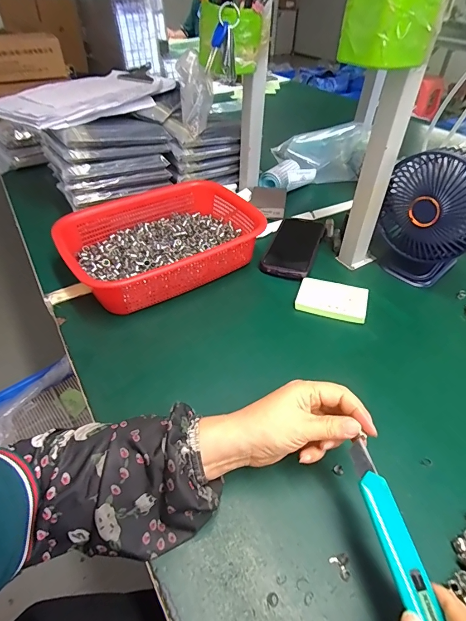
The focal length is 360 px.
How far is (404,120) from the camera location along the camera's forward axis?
17.17 inches

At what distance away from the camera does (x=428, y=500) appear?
0.327 m

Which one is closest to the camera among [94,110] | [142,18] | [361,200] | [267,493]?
[267,493]

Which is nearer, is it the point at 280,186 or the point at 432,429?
the point at 432,429

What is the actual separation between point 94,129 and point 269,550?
2.149 feet

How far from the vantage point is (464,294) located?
21.09 inches

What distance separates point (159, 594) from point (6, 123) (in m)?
1.135

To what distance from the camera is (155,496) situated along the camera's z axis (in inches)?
11.45

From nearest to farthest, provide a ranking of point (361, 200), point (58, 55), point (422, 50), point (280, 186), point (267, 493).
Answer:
point (267, 493) → point (422, 50) → point (361, 200) → point (280, 186) → point (58, 55)

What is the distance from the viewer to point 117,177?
2.105 feet

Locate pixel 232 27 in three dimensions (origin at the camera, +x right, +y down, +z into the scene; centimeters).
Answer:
(-0.1, -40.5, 51.2)

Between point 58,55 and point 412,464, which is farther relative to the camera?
point 58,55

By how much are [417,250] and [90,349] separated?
0.476m

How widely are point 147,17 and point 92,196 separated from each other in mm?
1317

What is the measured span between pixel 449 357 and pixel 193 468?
0.355 metres

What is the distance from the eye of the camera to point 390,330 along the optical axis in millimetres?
483

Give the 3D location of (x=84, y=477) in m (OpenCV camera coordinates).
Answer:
(-0.118, 0.133, 0.283)

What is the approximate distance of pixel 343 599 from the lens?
27.4 centimetres

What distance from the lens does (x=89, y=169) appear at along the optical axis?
61.1 cm

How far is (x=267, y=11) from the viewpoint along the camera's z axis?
555mm

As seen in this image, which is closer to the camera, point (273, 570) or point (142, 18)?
point (273, 570)

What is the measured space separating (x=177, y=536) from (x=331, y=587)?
128mm

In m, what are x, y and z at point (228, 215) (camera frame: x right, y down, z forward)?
(-0.008, -0.177, 0.660)
